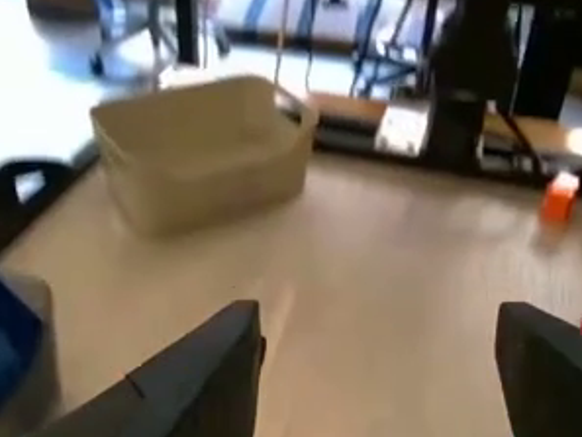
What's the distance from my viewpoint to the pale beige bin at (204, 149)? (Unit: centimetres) 68.9 centimetres
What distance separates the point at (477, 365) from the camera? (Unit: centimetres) 46.3 centimetres
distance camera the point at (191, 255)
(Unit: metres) 0.558 metres
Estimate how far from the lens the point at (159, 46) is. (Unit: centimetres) 323.3 centimetres
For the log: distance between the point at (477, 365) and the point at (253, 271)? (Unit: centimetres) 19.7 centimetres
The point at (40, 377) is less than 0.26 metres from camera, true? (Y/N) N
